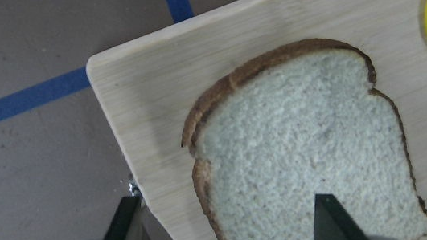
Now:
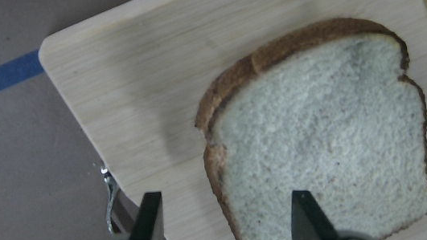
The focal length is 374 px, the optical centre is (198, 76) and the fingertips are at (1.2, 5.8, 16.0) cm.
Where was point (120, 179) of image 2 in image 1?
[146, 193]
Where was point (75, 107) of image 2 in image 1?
[112, 117]
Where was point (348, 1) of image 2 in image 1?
[355, 32]
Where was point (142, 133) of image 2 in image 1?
[171, 147]
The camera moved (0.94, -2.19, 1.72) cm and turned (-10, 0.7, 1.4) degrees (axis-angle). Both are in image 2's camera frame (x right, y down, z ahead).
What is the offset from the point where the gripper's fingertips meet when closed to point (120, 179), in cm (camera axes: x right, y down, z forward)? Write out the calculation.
In image 1: (146, 193)
Lens distortion: small
Without the rotation = (146, 193) rotated by (10, -0.7, -1.4) degrees = (145, 126)
Shift in y = 126 - 179 = -53 px
Pixels from centre = 126 - 76 = 50 px
Depth = (focal length · move down - pixels from centre · move ahead) / shift = (374 · (-2.19) - 50 · 1.72) / (-53) = (-819.06 - 86) / (-53) = -905.06 / (-53) = 17.1 cm
Right of the camera = (x - centre x) · depth / focal length = (120 - 198) · 17.1 / 374 = -3.6 cm
Down from the camera = (y - centre y) · depth / focal length = (179 - 76) · 17.1 / 374 = 4.7 cm
Offset = (right, down, depth) - fingertips = (-3.6, 4.7, 17.1) - (1.2, 5.8, 16.0) = (-4.8, -1.1, 1.1) cm
Would the fingertips close on that exact spot? maybe
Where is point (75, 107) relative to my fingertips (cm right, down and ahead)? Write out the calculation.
In image 1: (112, 117)
Lens distortion: small
Without the rotation = (112, 117) rotated by (10, -0.7, -1.4) degrees = (108, 54)
Shift in y = 54 - 107 = -53 px
Pixels from centre = 54 - 76 = -22 px
Depth = (focal length · move down - pixels from centre · move ahead) / shift = (374 · (-2.19) - (-22) · 1.72) / (-53) = (-819.06 - (-37.84)) / (-53) = -781.22 / (-53) = 14.7 cm
Right of the camera = (x - centre x) · depth / focal length = (75 - 198) · 14.7 / 374 = -4.8 cm
Down from the camera = (y - centre y) · depth / focal length = (107 - 76) · 14.7 / 374 = 1.2 cm
Offset = (right, down, depth) - fingertips = (-4.8, 1.2, 14.7) - (1.2, 5.8, 16.0) = (-6.0, -4.6, -1.3) cm
Would the fingertips close on that exact spot? no
